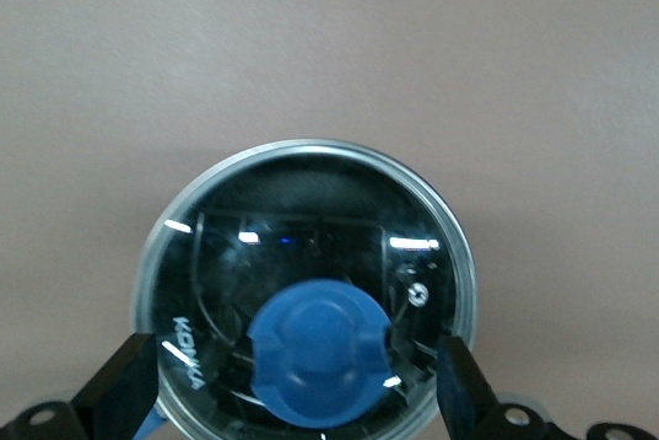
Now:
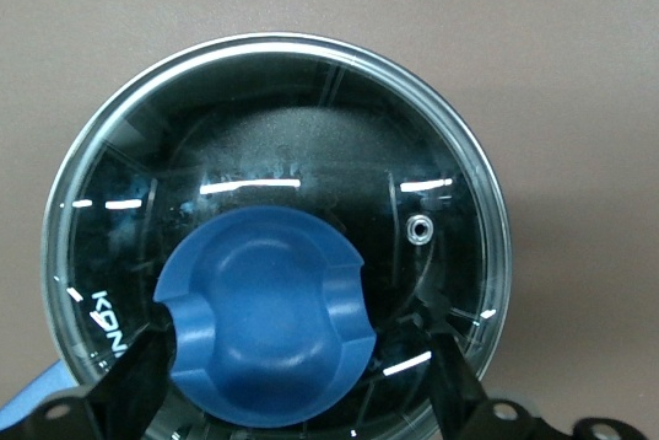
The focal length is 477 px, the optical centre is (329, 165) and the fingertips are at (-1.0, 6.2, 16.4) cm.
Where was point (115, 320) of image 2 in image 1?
[192, 340]
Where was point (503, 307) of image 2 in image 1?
[469, 340]
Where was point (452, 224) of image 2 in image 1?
[435, 283]
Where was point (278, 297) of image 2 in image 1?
[327, 340]
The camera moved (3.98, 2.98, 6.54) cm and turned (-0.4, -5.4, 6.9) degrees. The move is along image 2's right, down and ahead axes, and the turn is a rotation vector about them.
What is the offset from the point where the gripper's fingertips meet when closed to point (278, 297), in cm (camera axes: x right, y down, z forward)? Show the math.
Same point in image 1: (327, 340)
Lens distortion: small
Corrected for the turn = (327, 340) rotated by (0.4, 5.4, -6.9) degrees = (393, 334)
Shift in x = 393 - 278 = 115 px
Pixels from centre = 393 - 329 = 64 px
Depth = (focal length · move right - pixels from centre · move ahead) / shift = (477 · 3.98 - 64 · 6.54) / 115 = (1898.46 - 418.56) / 115 = 1479.9 / 115 = 12.9 cm
Right of the camera = (x - centre x) · depth / focal length = (278 - 329) · 12.9 / 477 = -1.4 cm
Down from the camera = (y - centre y) · depth / focal length = (297 - 165) · 12.9 / 477 = 3.6 cm
Offset = (right, down, depth) - fingertips = (-1.4, 3.6, 12.9) - (-1.0, 6.2, 16.4) = (-0.4, -2.6, -3.5) cm
Would the fingertips close on that exact spot? no
